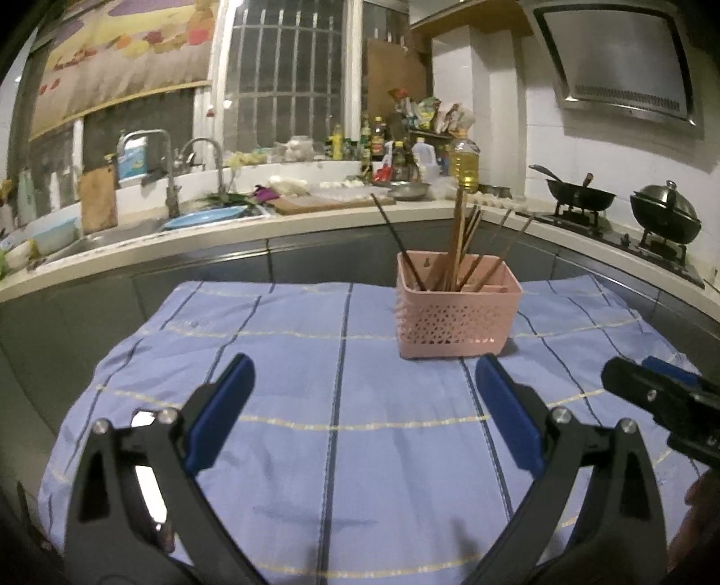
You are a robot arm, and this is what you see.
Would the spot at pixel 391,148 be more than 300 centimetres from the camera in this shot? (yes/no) No
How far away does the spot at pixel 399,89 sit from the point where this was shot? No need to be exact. Approx. 107 centimetres
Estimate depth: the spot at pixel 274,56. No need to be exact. Approx. 104 centimetres
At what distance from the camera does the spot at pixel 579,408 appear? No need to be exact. Approx. 25 centimetres
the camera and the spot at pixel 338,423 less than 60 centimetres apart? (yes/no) Yes
